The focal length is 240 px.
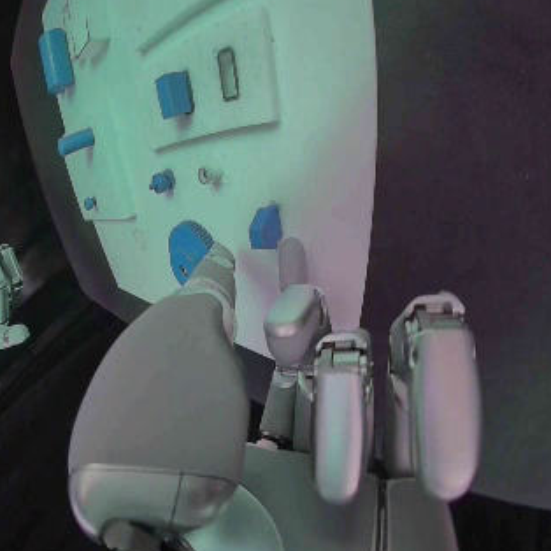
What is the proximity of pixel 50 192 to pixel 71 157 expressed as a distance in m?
0.257

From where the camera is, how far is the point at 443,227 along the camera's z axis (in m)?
0.109

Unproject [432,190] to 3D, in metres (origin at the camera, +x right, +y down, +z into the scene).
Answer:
(0.080, -0.036, 0.104)

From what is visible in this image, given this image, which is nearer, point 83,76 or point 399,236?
point 399,236

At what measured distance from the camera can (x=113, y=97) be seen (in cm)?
16.7

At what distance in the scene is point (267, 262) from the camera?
0.557 ft

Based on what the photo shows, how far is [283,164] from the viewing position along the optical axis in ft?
0.440

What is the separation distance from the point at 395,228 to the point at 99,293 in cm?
56.2

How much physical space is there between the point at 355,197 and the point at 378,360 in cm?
9.6

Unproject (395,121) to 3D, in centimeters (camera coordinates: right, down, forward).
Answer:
(5.8, -6.0, 9.9)

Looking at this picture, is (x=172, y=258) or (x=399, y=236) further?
(x=172, y=258)

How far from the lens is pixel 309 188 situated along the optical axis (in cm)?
13.4

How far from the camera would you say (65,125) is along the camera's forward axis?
21.6 cm

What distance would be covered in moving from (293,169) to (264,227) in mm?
32

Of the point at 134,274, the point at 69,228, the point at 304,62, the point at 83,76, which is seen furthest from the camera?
the point at 69,228

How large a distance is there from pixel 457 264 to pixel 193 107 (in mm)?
173

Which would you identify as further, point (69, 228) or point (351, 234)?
point (69, 228)

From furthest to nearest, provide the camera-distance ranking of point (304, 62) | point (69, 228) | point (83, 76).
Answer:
point (69, 228), point (83, 76), point (304, 62)

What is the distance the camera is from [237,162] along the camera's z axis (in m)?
0.147

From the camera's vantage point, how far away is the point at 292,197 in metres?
0.141

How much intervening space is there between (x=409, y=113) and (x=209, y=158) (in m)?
0.125

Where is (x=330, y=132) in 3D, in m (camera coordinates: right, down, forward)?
(0.029, -0.060, 0.115)

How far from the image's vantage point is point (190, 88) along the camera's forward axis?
129 millimetres
